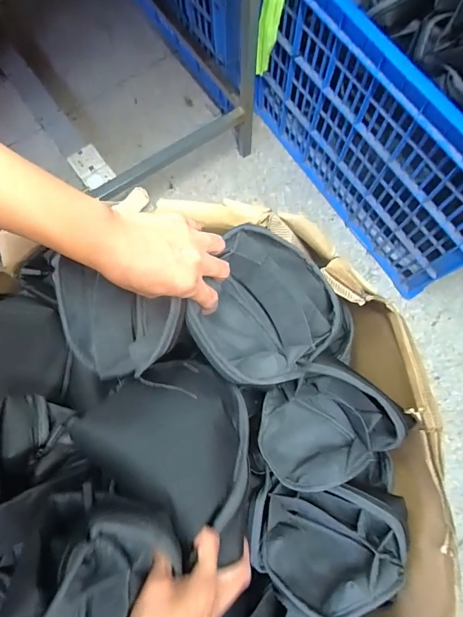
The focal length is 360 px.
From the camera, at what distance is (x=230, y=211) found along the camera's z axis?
1.641 ft

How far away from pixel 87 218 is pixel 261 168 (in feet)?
3.488

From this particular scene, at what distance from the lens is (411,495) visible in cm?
45.8

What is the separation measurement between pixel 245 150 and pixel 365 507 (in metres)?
1.090

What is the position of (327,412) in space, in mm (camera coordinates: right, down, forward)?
(131, 142, 496)

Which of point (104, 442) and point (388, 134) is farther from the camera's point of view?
point (388, 134)

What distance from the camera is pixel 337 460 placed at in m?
0.465

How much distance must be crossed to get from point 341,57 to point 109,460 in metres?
0.892

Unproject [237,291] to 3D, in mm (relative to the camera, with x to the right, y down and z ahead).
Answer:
(6, -19, 410)

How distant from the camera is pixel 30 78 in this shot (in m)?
1.235

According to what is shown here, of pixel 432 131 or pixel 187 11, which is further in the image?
pixel 187 11

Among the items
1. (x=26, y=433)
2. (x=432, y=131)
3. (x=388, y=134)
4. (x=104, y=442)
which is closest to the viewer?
(x=104, y=442)

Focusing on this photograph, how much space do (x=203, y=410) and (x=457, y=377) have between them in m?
0.999

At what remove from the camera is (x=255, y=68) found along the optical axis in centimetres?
93.8

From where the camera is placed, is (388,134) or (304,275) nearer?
(304,275)

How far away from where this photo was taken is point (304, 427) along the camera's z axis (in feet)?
1.640

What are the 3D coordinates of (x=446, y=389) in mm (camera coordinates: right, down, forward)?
(630, 238, 1065)

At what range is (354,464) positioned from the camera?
0.460 meters

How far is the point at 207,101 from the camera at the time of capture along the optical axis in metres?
1.271

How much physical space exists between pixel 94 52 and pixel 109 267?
55.72 inches

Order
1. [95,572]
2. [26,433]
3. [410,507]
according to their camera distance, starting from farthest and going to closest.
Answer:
[410,507] → [26,433] → [95,572]

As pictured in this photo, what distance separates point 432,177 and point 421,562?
0.705 meters

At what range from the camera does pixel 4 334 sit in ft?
1.543
